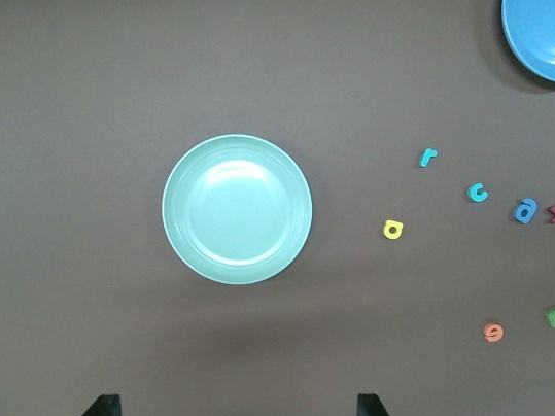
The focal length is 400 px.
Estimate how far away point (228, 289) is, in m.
0.568
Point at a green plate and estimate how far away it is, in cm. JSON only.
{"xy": [236, 201], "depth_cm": 54.4}
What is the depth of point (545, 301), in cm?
58.2
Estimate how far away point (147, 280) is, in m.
0.563
